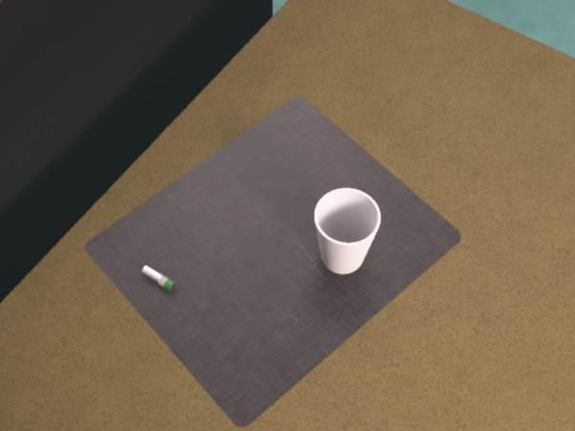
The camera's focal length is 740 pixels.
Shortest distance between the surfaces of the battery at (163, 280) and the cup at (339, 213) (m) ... 0.206 metres
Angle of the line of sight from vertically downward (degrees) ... 31°
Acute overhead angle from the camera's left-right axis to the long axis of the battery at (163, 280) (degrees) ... 33°
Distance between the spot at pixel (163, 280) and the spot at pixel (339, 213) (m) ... 0.262 metres
